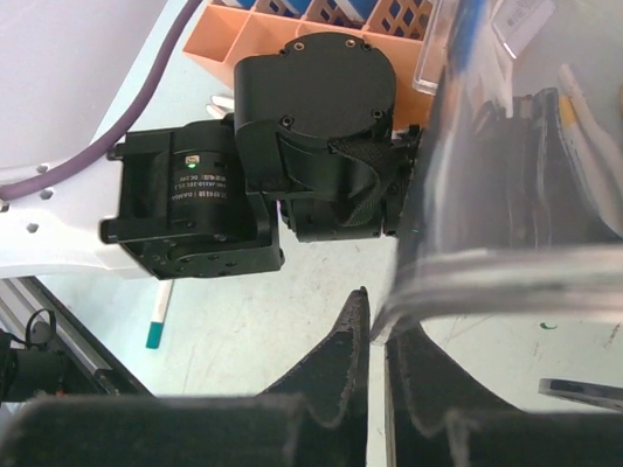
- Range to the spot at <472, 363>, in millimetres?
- 378 millimetres.
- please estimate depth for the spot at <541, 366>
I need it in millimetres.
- 348 millimetres.
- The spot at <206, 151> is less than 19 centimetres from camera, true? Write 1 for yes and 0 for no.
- 0
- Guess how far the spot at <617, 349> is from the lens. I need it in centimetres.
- 32.0 centimetres.
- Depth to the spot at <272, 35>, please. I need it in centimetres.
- 54.9 centimetres.
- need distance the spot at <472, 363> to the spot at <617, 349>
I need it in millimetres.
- 105 millimetres.
